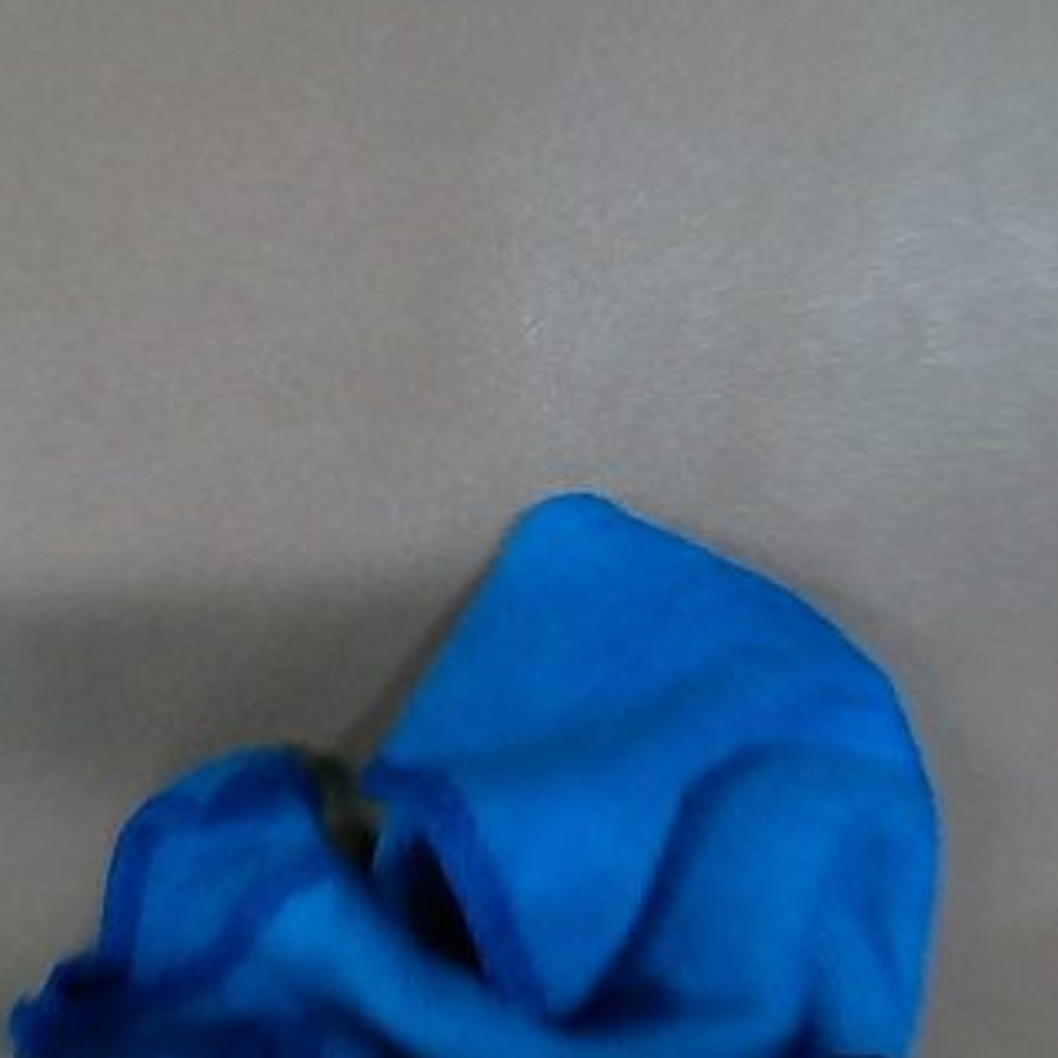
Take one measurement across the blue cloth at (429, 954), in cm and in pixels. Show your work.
True span ~ 10.6 cm
Edge pixels: (88, 954), (922, 954)
Span in the image = 922 - 88 = 834 px
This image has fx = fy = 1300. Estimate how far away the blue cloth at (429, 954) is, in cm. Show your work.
Depth = focal length * true span / span in the image = 1300 * 10.6 / 834 = 16.5 cm
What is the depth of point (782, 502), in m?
0.176
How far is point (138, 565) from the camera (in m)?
0.180
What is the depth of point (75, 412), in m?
0.178
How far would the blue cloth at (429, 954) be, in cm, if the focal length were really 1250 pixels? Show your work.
Depth = focal length * true span / span in the image = 1250 * 10.6 / 834 = 15.9 cm
